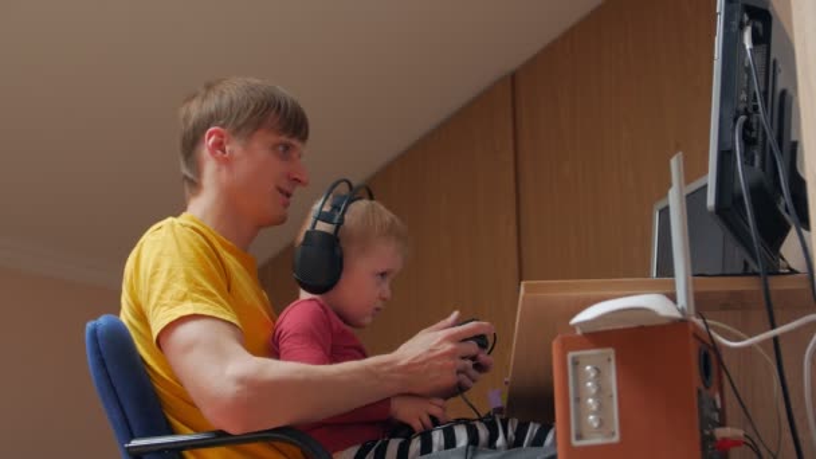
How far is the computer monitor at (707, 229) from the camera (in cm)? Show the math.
Endpoints: (652, 271), (756, 271)
True size ≈ 19.9 cm
Size in pixels = 756 - 652 = 104 px
Focal length ≈ 1050 px
Distance from the camera = focal length * true size / size in pixels = 1050 * 19.9 / 104 = 200.9 cm
